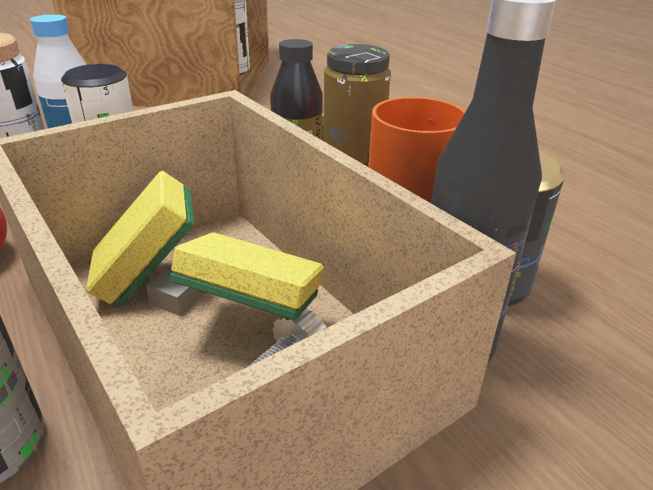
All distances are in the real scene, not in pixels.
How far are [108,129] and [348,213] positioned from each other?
0.649 feet

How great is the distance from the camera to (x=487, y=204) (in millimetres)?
302

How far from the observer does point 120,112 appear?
0.475m

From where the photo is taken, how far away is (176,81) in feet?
2.452

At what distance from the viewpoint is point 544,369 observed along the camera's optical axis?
0.377 m

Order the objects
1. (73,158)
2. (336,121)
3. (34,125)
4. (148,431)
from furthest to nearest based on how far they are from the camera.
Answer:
(336,121) → (34,125) → (73,158) → (148,431)

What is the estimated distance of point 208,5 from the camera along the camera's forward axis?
689mm

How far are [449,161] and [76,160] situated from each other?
0.279 metres

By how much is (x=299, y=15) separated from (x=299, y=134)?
0.978 metres

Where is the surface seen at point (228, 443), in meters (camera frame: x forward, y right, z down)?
(0.212, -0.038, 0.076)

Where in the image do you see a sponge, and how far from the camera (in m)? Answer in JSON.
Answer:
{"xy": [247, 273], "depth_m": 0.338}

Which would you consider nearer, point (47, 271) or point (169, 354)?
point (47, 271)

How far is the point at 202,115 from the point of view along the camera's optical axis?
46.0 centimetres

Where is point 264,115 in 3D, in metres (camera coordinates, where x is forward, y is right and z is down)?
(0.432, -0.049, -0.102)

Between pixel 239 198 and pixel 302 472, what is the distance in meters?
0.312

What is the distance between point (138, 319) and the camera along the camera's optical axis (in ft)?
1.334

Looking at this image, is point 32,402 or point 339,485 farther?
point 32,402

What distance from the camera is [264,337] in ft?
1.291
